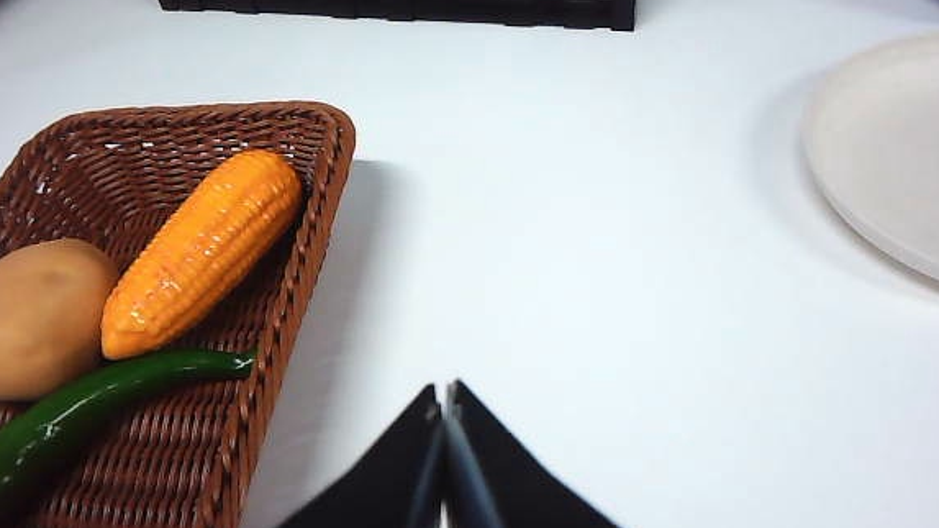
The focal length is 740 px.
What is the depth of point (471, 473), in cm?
9.7
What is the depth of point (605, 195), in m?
0.410
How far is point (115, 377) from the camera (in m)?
0.321
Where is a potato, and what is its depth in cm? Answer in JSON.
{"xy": [27, 315], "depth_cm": 31.2}
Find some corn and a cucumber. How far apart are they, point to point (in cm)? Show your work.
Corn: pixel (204, 250), depth ≈ 34.1 cm
Cucumber: pixel (30, 443), depth ≈ 30.1 cm
Gap across the image ≈ 9.7 cm
Depth gap = 34.1 − 30.1 = 4.0 cm
Total distance = √(gap across the image² + depth gap²) = √(9.7² + 4.0²) = 10.5 cm
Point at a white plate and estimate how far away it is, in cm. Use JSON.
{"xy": [893, 146], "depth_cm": 39.5}
